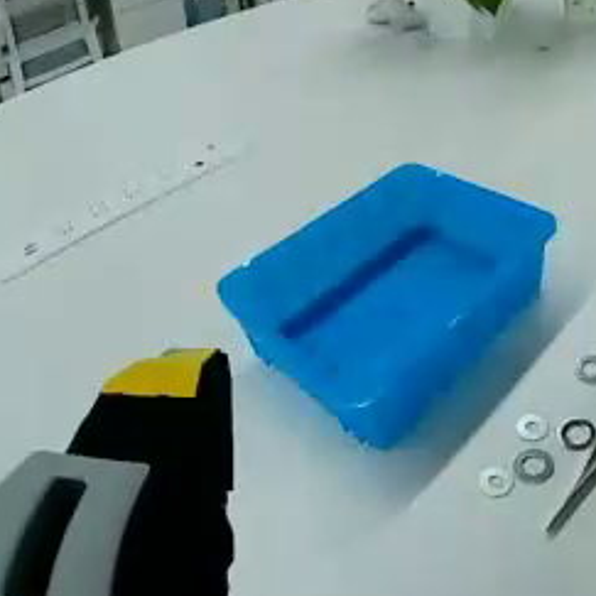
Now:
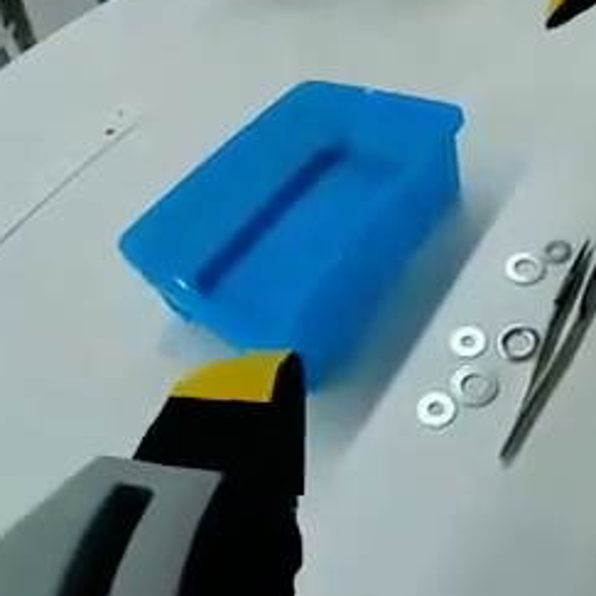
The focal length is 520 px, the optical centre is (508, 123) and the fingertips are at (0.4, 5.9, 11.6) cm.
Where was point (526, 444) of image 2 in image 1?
[571, 521]
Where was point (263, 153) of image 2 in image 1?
[361, 224]
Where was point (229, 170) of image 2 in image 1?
[329, 235]
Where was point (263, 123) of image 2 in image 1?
[365, 198]
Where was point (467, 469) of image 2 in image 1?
[517, 537]
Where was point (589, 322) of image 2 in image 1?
out of view
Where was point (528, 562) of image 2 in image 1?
out of view
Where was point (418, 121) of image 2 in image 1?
[514, 223]
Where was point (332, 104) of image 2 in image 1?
[429, 188]
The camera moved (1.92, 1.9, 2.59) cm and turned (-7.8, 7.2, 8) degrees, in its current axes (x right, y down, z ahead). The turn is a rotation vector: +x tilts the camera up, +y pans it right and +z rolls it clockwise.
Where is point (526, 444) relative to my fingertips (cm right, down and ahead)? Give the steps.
Match in image 1: (571, 521)
Lens distortion: too large to triangulate
Depth ≈ 17.7 cm
Right of the camera ≈ 0.7 cm
Down from the camera ≈ 12.7 cm
Offset = (right, down, depth) − fingertips = (0.7, 12.7, 17.7) − (0.4, 5.9, 11.6) = (0.3, 6.8, 6.1) cm
Would the fingertips close on that exact spot? no
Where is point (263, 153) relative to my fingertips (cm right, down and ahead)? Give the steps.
Match in image 1: (361, 224)
Lens distortion: too large to triangulate
Depth ≈ 28.8 cm
Right of the camera ≈ -14.7 cm
Down from the camera ≈ 1.8 cm
Offset = (right, down, depth) − fingertips = (-14.7, 1.8, 28.8) − (0.4, 5.9, 11.6) = (-15.1, -4.1, 17.2) cm
Would the fingertips close on that exact spot? no
